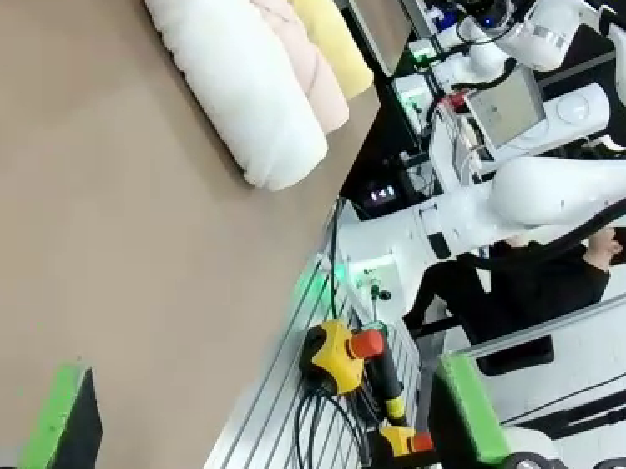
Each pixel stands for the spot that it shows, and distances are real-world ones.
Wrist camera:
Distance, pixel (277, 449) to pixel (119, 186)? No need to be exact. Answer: about 435 mm
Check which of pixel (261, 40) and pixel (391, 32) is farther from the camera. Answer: pixel (391, 32)
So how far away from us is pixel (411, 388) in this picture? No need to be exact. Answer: about 1190 mm
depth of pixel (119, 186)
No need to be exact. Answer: about 370 mm
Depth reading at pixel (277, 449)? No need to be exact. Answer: about 687 mm
